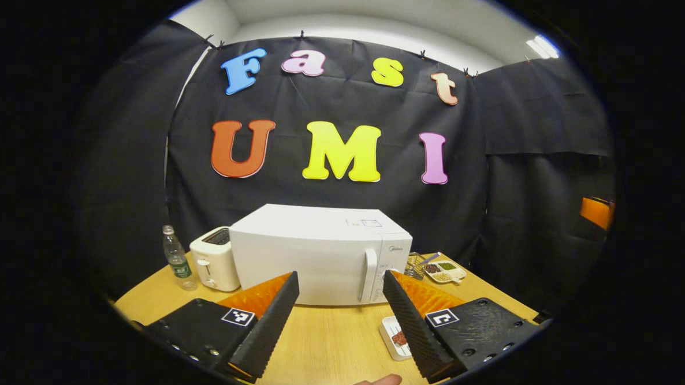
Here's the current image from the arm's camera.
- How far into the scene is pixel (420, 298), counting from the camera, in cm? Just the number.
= 9.9
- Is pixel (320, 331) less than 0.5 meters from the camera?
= Yes.
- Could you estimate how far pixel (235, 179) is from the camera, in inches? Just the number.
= 27.9
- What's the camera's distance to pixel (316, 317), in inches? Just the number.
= 12.9
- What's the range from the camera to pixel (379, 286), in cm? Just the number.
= 36.9
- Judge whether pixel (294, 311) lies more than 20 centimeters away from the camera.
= Yes.
